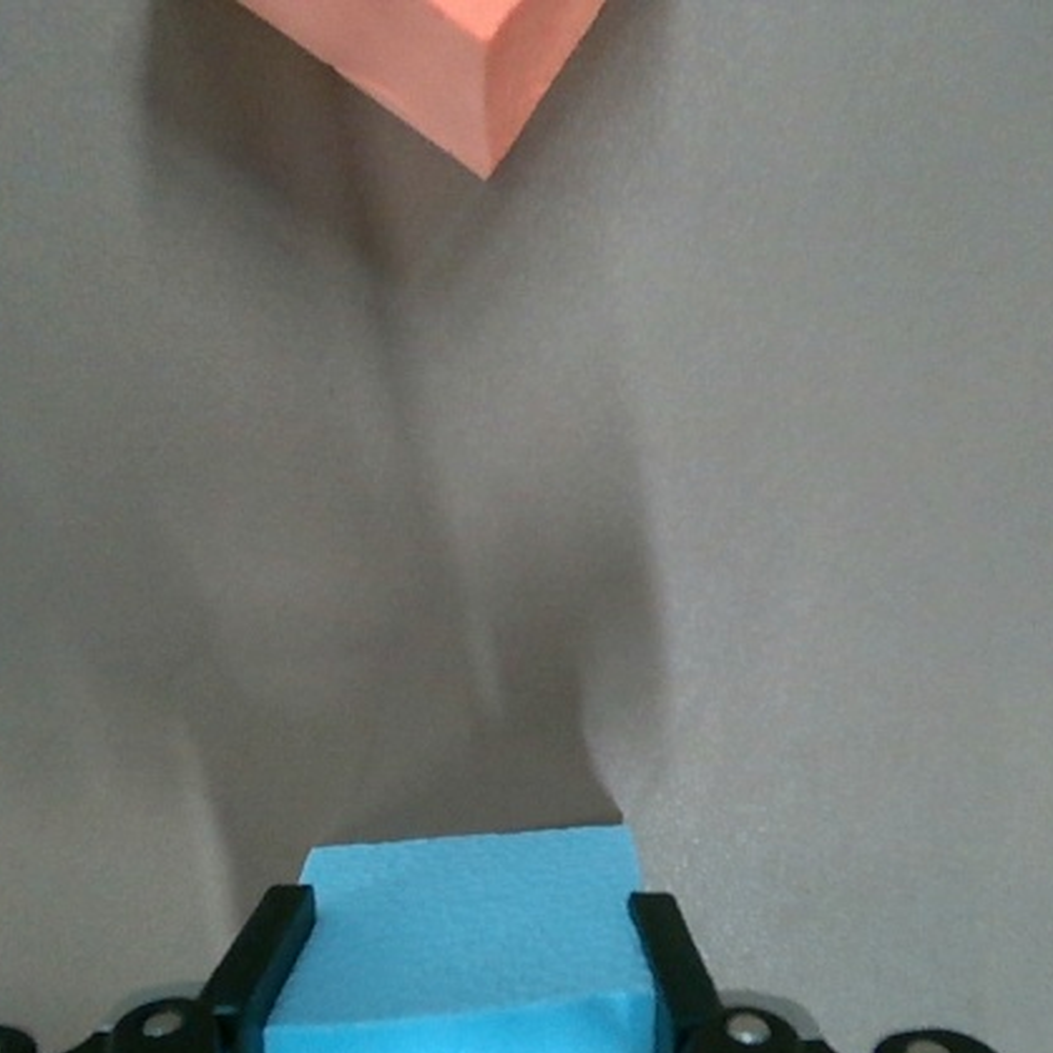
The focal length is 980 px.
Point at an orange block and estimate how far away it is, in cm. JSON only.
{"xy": [461, 69], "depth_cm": 11.2}
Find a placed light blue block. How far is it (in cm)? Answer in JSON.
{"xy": [461, 1029], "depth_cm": 12.9}
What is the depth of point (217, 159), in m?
0.156
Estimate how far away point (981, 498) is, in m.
0.178
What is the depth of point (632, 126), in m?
0.160
